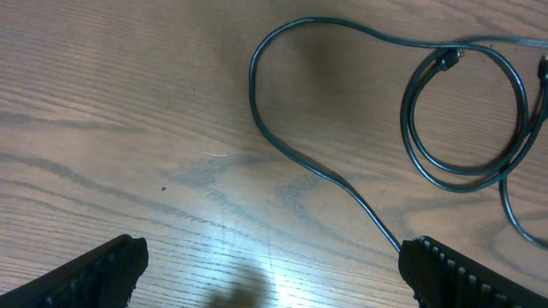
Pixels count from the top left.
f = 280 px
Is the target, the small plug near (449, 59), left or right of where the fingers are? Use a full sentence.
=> To grasp the small plug near (449, 59), the jaws have to slide right.
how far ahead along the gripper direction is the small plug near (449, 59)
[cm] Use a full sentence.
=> Looking down the gripper's axis, the fingertips are behind the small plug near (449, 59) by 23.5 cm.
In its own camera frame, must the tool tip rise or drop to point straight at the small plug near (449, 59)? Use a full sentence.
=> In my own camera frame, to point at the small plug near (449, 59) I have to go up.
